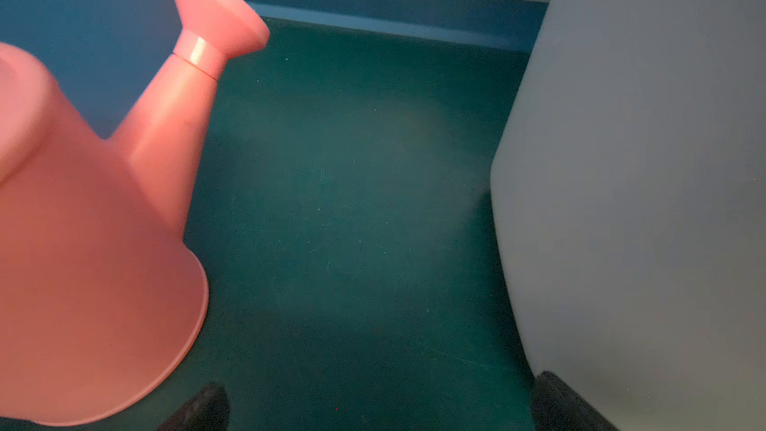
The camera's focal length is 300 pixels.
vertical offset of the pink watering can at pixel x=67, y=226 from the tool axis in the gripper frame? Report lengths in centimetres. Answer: Up by 4.8 cm.
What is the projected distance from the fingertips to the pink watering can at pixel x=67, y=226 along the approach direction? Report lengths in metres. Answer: 0.016 m.
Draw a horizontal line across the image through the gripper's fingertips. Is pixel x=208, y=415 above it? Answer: No.
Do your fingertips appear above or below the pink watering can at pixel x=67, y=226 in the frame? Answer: Below.
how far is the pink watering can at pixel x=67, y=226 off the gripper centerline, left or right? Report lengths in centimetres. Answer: Left by 8.6 cm.
